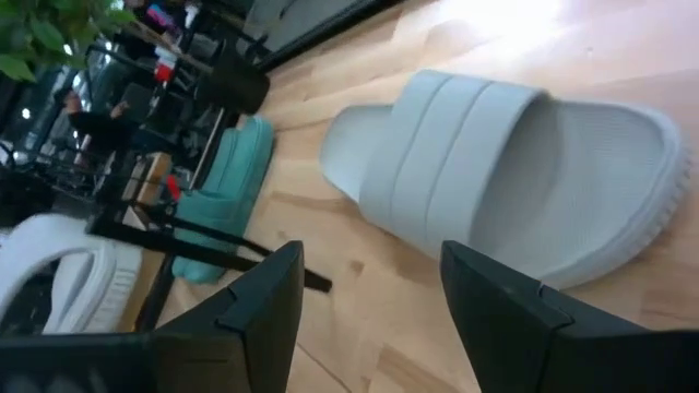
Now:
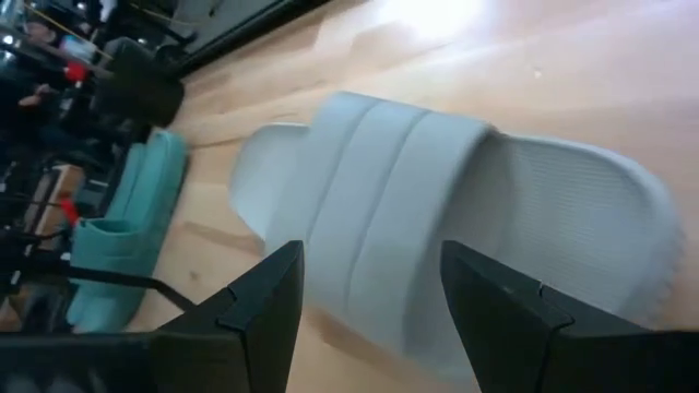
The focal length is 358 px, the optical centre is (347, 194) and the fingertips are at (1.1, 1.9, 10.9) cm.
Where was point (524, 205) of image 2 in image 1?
[570, 154]
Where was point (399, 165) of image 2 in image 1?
[467, 124]
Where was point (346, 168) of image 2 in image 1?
[426, 128]
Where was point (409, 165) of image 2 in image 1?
[475, 123]
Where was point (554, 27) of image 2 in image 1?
[606, 13]
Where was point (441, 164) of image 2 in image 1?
[500, 120]
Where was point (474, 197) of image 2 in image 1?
[528, 148]
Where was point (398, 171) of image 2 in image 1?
[466, 130]
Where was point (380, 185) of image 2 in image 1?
[452, 139]
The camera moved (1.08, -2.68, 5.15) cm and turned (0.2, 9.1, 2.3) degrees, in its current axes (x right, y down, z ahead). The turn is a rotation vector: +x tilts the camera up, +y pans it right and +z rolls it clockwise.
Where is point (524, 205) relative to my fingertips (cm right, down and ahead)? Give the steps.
In image 1: (570, 154)
Lens distortion: small
Corrected for the turn = (570, 154) rotated by (-0.2, -9.1, -2.3) degrees = (496, 151)
Disparity in y = 151 - 205 = -54 px
Pixels from centre = 151 - 194 = -43 px
Depth = (focal length * move down - pixels from centre * move ahead) / disparity = (358 * (-2.68) - (-43) * 5.15) / (-54) = (-959.44 - (-221.45)) / (-54) = -737.99 / (-54) = 13.7 cm
Right of the camera = (x - centre x) * depth / focal length = (524 - 347) * 13.7 / 358 = 6.8 cm
Down from the camera = (y - centre y) * depth / focal length = (205 - 194) * 13.7 / 358 = 0.4 cm
From the fingertips = (right, down, depth) - fingertips = (6.8, 0.4, 13.7) - (1.1, 1.9, 10.9) = (5.7, -1.5, 2.8) cm
Would closing now pinch that exact spot? no
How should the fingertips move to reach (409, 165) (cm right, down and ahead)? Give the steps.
In image 1: (475, 123)
Lens distortion: small
Corrected for the turn = (475, 123) rotated by (-0.2, -9.1, -2.3) degrees = (411, 123)
Disparity in y = 123 - 165 = -42 px
Pixels from centre = 123 - 194 = -71 px
Depth = (focal length * move down - pixels from centre * move ahead) / disparity = (358 * (-2.68) - (-71) * 5.15) / (-42) = (-959.44 - (-365.65)) / (-42) = -593.79 / (-42) = 14.1 cm
Right of the camera = (x - centre x) * depth / focal length = (409 - 347) * 14.1 / 358 = 2.4 cm
Down from the camera = (y - centre y) * depth / focal length = (165 - 194) * 14.1 / 358 = -1.1 cm
From the fingertips = (right, down, depth) - fingertips = (2.4, -1.1, 14.1) - (1.1, 1.9, 10.9) = (1.3, -3.0, 3.2) cm
Would closing now pinch that exact spot? no
